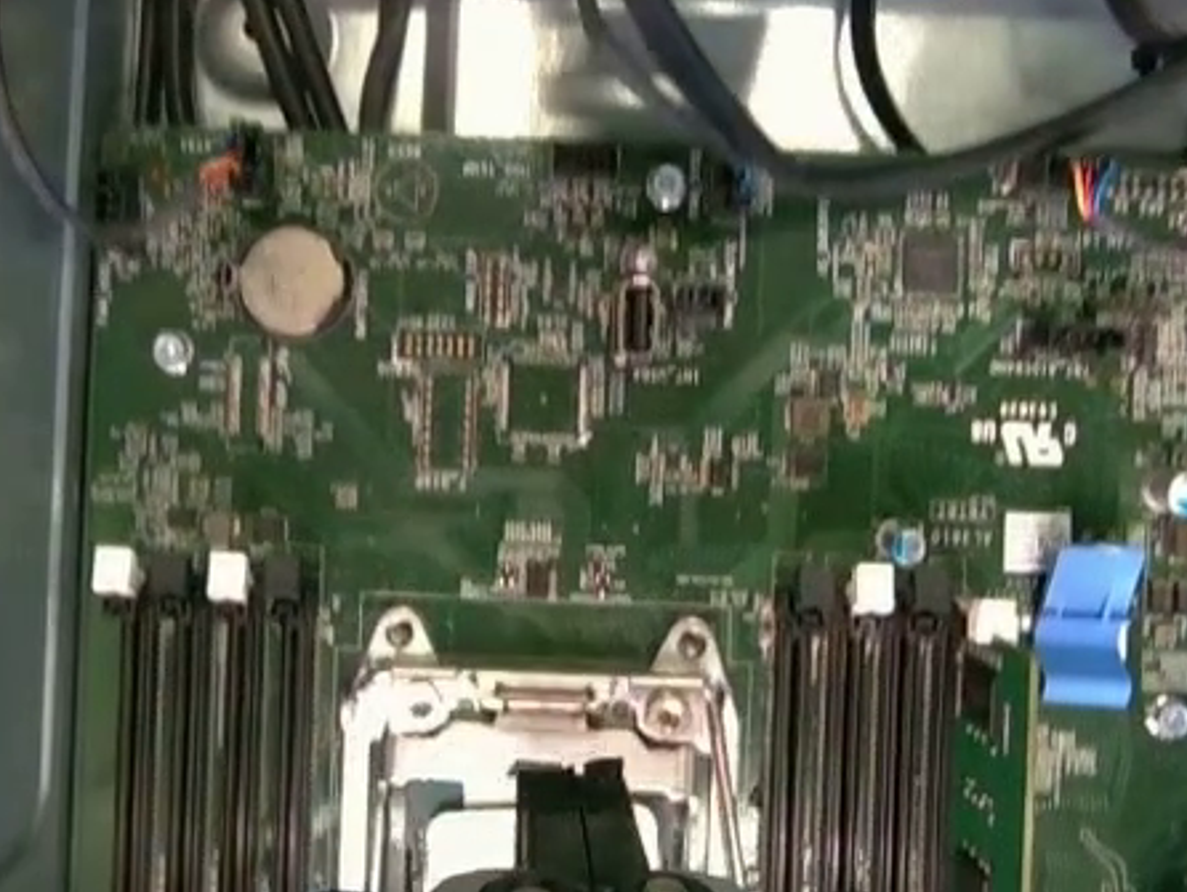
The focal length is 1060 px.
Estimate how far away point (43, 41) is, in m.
0.186
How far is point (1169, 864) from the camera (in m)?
0.201
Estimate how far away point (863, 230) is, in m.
0.204
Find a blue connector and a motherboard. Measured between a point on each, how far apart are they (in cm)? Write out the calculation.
Blue connector: pixel (1089, 603), depth ~ 19.8 cm
Motherboard: pixel (919, 528), depth ~ 20.3 cm
Offset in the image plane ~ 3.4 cm
Depth offset = 20.3 - 19.8 = 0.5 cm
Distance = sqrt(offset in the image plane**2 + depth offset**2) = sqrt(3.4**2 + 0.5**2) = 3.4 cm
